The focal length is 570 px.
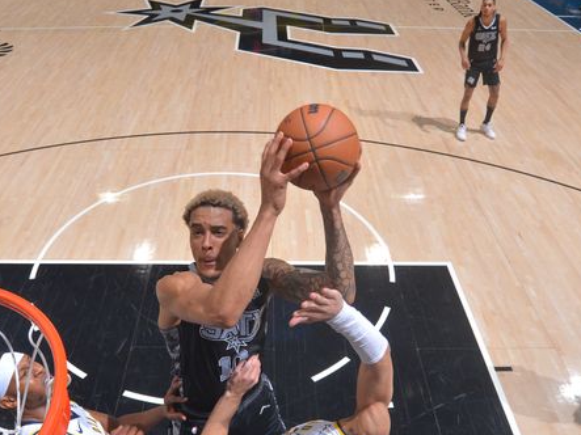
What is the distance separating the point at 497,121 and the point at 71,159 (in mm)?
6046

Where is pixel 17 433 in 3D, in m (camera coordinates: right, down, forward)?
(-1.03, 0.82, 2.08)

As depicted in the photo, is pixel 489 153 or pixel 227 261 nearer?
pixel 227 261

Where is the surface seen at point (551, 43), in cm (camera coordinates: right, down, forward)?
(516, -342, 1182)

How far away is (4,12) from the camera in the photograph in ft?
43.2

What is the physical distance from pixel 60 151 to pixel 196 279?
5968 millimetres

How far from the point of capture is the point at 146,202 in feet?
21.2

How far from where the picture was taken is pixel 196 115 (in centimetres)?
847

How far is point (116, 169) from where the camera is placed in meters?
7.10

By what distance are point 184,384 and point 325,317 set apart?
110cm

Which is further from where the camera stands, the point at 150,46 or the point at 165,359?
the point at 150,46

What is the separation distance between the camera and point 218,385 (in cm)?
282

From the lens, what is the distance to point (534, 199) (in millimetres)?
6798

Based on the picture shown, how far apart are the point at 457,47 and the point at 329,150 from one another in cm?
964

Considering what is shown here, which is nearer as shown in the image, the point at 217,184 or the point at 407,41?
the point at 217,184

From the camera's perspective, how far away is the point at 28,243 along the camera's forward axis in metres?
5.78

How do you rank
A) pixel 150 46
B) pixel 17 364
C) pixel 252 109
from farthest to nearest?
pixel 150 46 → pixel 252 109 → pixel 17 364

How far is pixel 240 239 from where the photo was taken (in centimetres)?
253

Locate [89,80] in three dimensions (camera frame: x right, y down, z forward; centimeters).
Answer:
(-340, -230, 963)

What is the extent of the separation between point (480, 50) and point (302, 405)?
17.9 feet

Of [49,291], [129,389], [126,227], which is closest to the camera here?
[129,389]

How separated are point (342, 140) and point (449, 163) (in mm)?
5117

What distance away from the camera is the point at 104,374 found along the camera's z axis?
434 centimetres
